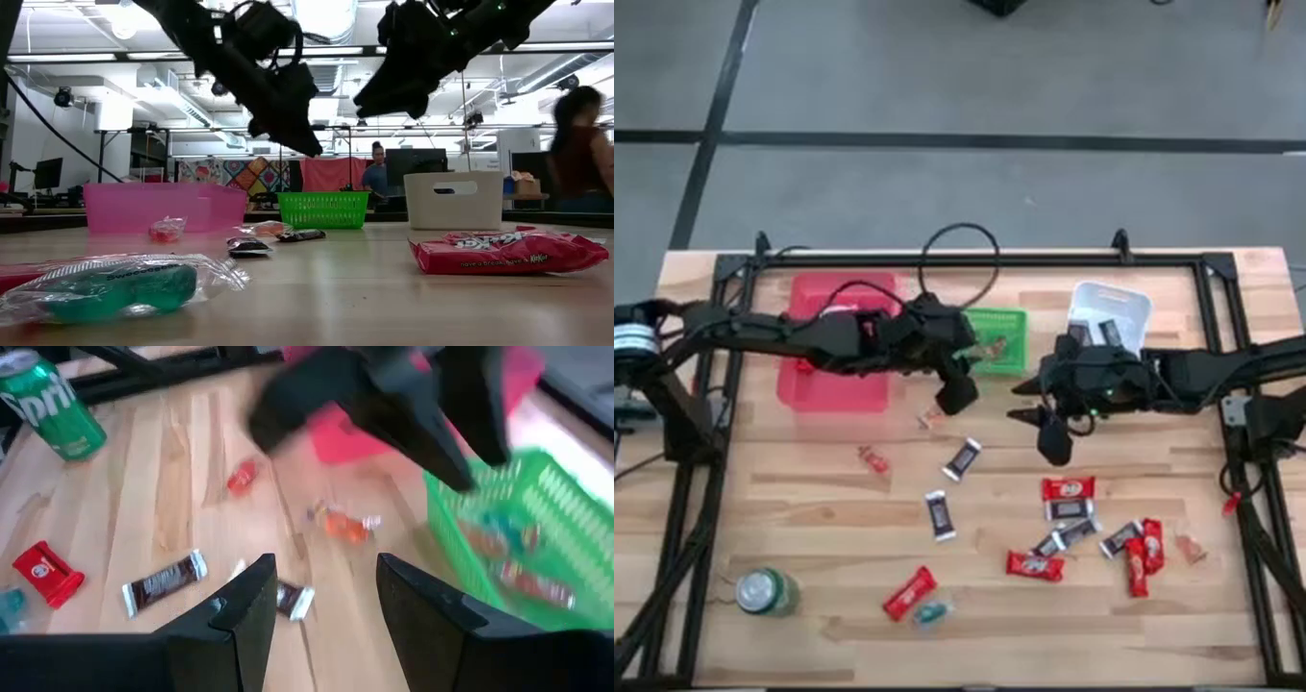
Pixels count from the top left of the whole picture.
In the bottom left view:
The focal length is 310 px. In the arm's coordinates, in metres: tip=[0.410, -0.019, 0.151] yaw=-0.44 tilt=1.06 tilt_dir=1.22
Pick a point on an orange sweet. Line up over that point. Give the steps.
Orange sweet: pixel (346, 524)
Going straight down, the gripper lands at: (350, 678)
Gap right in the picture ~ 0.007 m
Gap up in the picture ~ 0.135 m
Picture right, in the arm's axes = (cos(yaw), sin(yaw)) = (cos(-0.44), sin(-0.44)) = (0.905, -0.426)
Picture up, in the arm's axes = (-sin(yaw), cos(yaw)) = (0.426, 0.905)
Move = gap right * picture right + gap up * picture up = 0.007 * (0.905, -0.426) + 0.135 * (0.426, 0.905) = (0.064, 0.119) m
New position = tip + move = (0.410, -0.019) + (0.064, 0.119) = (0.474, 0.100) m
Distance to move = sqrt(0.064**2 + 0.119**2) = 0.135 m
Lined up to begin with (within 0.02 m)? 0.135 >= 0.02, so no
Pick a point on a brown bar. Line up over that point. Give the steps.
Brown bar: pixel (165, 582)
Going straight down, the gripper lands at: (350, 678)
Gap right in the picture ~ -0.160 m
Gap up in the picture ~ 0.080 m
Picture right, in the arm's axes = (cos(yaw), sin(yaw)) = (cos(-0.44), sin(-0.44)) = (0.905, -0.426)
Picture up, in the arm's axes = (-sin(yaw), cos(yaw)) = (0.426, 0.905)
Move = gap right * picture right + gap up * picture up = -0.160 * (0.905, -0.426) + 0.080 * (0.426, 0.905) = (-0.111, 0.141) m
New position = tip + move = (0.410, -0.019) + (-0.111, 0.141) = (0.299, 0.122) m
Distance to move = sqrt((-0.111)**2 + 0.141**2) = 0.179 m
Lined up to begin with (within 0.02 m)? 0.179 >= 0.02, so no
